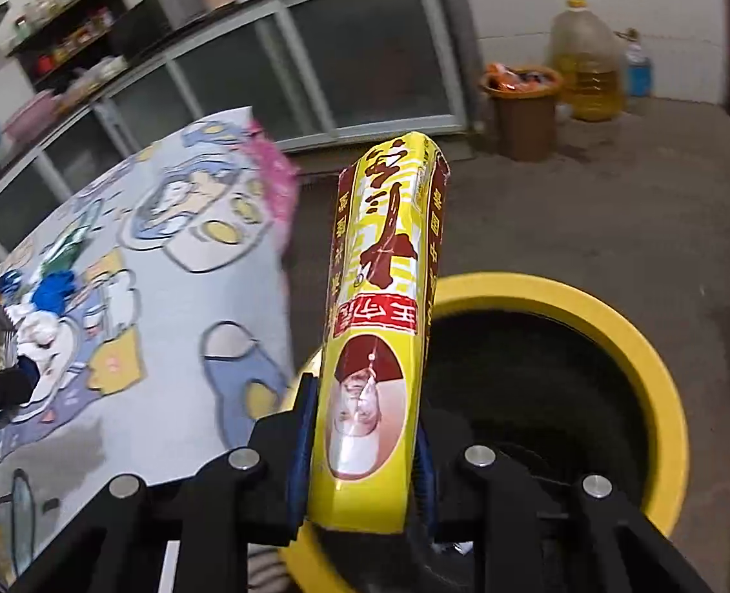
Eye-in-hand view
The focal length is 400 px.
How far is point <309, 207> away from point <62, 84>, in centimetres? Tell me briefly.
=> 201.0 cm
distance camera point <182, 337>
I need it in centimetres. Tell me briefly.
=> Maybe 29.9 cm.
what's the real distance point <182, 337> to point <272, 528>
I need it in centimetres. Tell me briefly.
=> Just about 26.8 cm.
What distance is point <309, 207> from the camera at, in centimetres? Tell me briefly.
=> Roughly 136.2 cm.
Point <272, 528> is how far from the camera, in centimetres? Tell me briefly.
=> Depth: 6.5 cm.
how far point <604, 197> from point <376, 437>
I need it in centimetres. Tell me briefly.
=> approx 117.2 cm
